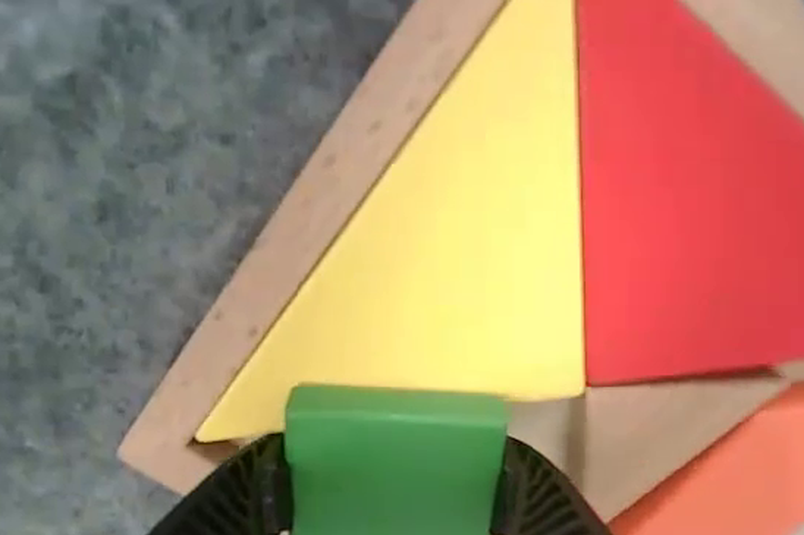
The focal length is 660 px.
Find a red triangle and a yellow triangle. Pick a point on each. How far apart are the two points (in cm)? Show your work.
Red triangle: pixel (687, 191), depth ≈ 9.9 cm
Yellow triangle: pixel (435, 264), depth ≈ 10.3 cm
Gap across the image ≈ 3.9 cm
Depth gap = 10.3 - 9.9 = 0.4 cm
Total distance = √(gap across the image² + depth gap²) = √(3.9² + 0.4²) = 3.9 cm
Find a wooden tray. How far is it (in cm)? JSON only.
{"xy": [248, 326], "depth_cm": 10.8}
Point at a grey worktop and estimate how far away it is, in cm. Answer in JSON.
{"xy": [40, 176], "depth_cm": 10.6}
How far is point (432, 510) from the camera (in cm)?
11.5
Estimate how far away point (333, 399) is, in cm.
10.9
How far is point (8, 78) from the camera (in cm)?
10.0
